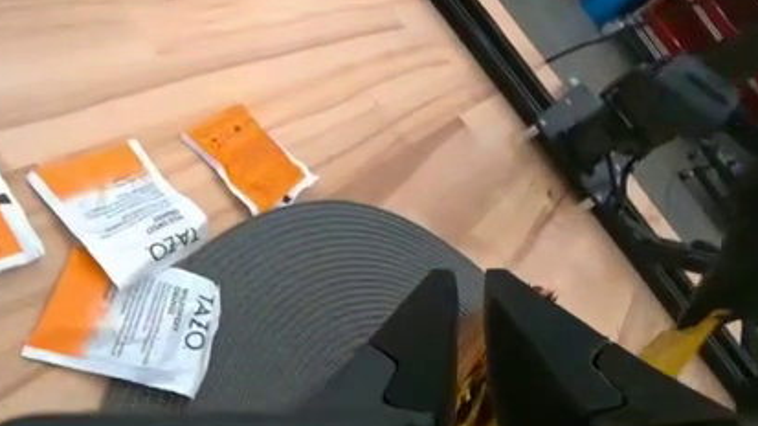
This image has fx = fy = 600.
Quick sanity check: is the orange-and-white Tazo sachet at (138,224) closer than 0.1 m to the end effector tips?
Nope
